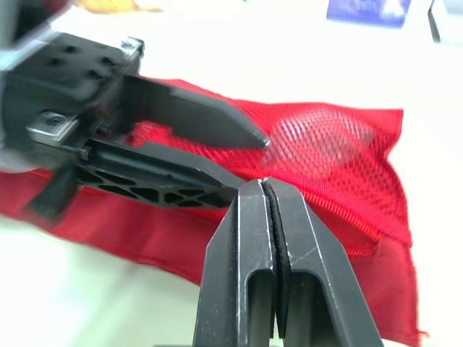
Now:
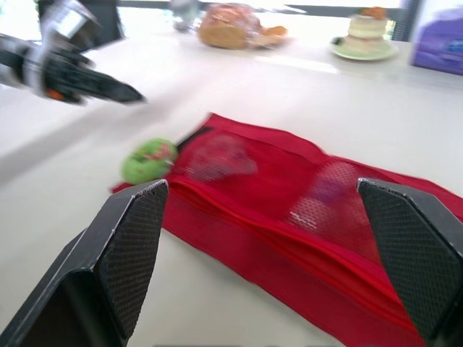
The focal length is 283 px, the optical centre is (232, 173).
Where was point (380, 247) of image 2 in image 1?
on the gripper
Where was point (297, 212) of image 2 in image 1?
hidden
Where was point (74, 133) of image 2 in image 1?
out of view
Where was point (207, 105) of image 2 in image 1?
hidden
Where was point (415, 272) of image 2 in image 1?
on the gripper
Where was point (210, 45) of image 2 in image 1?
[93, 12]
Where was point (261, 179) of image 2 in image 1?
hidden
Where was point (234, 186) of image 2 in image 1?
hidden
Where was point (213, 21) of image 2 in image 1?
out of view
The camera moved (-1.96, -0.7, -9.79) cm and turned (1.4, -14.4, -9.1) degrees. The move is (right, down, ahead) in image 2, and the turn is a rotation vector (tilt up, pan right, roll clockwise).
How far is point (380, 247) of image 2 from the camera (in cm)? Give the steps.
In image 1: it moves with the camera, so can't triangulate
Depth ≈ 8.7 cm
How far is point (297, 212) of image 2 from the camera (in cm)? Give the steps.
In image 1: hidden, so can't triangulate
Depth ≈ 25.7 cm
